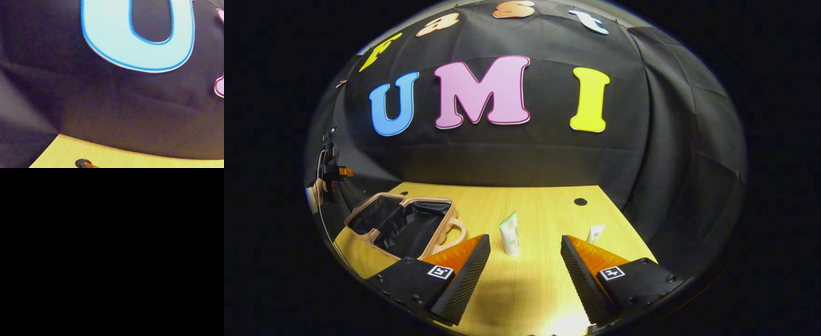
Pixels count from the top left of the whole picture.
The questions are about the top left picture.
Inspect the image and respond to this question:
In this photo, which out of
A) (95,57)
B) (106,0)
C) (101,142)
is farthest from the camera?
(101,142)

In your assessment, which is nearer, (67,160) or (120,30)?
(120,30)

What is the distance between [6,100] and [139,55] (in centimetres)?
42.9

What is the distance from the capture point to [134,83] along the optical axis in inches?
15.51

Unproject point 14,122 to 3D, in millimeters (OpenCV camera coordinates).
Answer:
(-328, 153, 424)

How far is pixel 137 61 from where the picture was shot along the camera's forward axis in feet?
1.198

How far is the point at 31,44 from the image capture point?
14.01 inches

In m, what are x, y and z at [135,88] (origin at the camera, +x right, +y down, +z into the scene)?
(0.064, 0.012, 0.400)

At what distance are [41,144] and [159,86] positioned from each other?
0.485 meters

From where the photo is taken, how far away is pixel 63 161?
39.8cm

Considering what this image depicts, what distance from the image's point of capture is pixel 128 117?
445 millimetres

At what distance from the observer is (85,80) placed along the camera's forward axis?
402mm

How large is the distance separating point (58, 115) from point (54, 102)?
61mm

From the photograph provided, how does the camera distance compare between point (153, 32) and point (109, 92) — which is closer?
point (153, 32)

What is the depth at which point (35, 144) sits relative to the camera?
48.9 cm

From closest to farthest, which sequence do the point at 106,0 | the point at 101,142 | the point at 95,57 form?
1. the point at 106,0
2. the point at 95,57
3. the point at 101,142

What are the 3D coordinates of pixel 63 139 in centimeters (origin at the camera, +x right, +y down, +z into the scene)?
(-16.9, 23.7, 51.6)

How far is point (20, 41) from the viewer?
35.0cm

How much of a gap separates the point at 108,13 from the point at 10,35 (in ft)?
0.917

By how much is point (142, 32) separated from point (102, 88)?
0.196 m

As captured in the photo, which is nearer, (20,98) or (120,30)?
(120,30)

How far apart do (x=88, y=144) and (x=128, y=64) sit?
1.179 ft

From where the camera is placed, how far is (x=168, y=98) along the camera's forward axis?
1.330 feet
